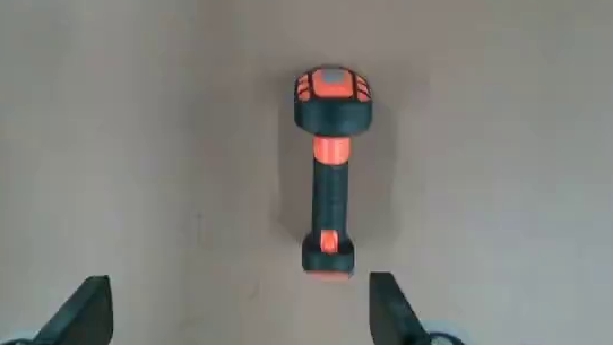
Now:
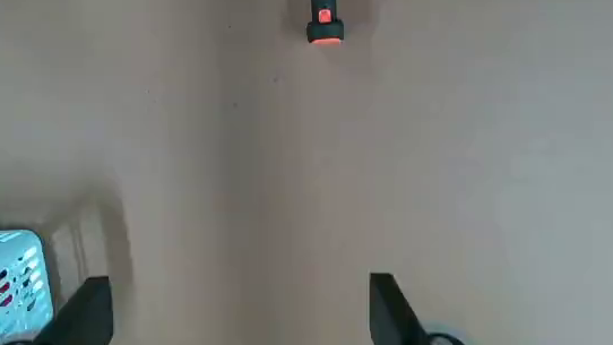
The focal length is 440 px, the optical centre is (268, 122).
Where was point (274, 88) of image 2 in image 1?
[252, 303]
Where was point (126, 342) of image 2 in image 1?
out of view
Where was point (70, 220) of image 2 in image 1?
out of view
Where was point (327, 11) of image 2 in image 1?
[333, 234]
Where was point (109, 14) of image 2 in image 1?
[50, 174]
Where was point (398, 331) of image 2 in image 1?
on the gripper
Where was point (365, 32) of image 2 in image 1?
[383, 245]
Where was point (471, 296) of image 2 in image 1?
out of view
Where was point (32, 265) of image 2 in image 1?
out of view
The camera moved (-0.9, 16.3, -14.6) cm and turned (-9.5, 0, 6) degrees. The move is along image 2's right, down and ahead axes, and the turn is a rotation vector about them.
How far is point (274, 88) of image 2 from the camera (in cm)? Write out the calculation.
Match in image 1: (252, 303)
Lens distortion: small
Without the rotation = (252, 303) rotated by (9.5, 0, -6) degrees = (267, 223)
Disparity in y = 223 - 88 = 135 px
Pixels from centre = 223 - 122 = 101 px
Depth = (focal length * move down - pixels from centre * move ahead) / disparity = (440 * 16.3 - 101 * (-14.6)) / 135 = (7172 - (-1474.6)) / 135 = 8646.6 / 135 = 64.0 cm
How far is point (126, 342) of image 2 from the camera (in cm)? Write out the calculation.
Match in image 1: out of view, so can't triangulate
Estimated depth ≈ 74.0 cm
